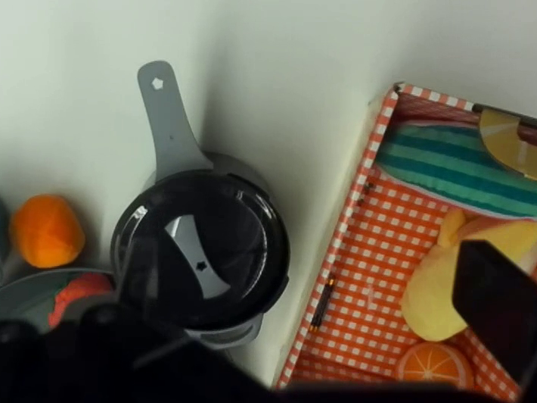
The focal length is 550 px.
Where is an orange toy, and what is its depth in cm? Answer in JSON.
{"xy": [45, 226], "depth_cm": 40.7}
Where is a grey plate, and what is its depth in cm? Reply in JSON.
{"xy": [21, 300], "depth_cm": 45.6}
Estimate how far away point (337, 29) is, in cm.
39.9
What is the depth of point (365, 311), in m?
0.45
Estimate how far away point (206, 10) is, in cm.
39.8
